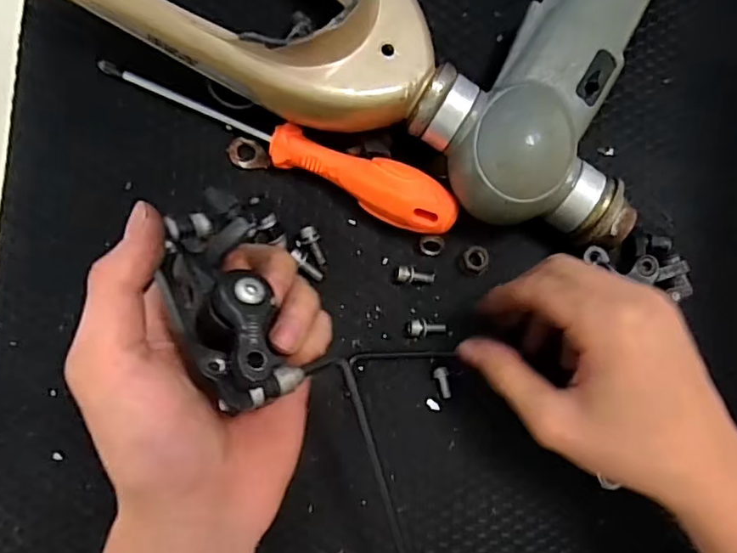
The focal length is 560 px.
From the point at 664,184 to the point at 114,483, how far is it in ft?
1.086

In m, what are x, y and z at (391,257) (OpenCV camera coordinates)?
(0.014, -0.010, 0.333)

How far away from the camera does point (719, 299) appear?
32.7 cm

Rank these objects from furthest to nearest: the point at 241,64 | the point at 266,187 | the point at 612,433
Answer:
the point at 266,187 > the point at 241,64 > the point at 612,433

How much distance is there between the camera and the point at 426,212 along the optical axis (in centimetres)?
31.1

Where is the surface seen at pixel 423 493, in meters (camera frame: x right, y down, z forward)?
(0.031, 0.122, 0.308)

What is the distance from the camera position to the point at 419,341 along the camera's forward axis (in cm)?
32.4

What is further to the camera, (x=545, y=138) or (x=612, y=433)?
(x=545, y=138)

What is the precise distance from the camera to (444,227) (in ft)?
1.030

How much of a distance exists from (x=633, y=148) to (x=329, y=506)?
28.2 cm

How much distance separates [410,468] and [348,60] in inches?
8.48

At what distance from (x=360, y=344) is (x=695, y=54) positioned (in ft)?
0.912

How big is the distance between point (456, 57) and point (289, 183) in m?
0.126

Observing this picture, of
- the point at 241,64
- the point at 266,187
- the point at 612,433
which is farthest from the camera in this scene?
the point at 266,187

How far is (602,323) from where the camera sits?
225 mm

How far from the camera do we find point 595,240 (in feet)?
1.013

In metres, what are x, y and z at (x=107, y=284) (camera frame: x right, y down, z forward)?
(-0.089, 0.004, 0.210)

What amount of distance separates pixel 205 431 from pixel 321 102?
0.553 ft

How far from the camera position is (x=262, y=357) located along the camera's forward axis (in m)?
0.211

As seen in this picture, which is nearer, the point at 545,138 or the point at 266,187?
the point at 545,138

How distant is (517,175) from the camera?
0.943 ft

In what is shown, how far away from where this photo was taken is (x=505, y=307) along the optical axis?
26.3 centimetres
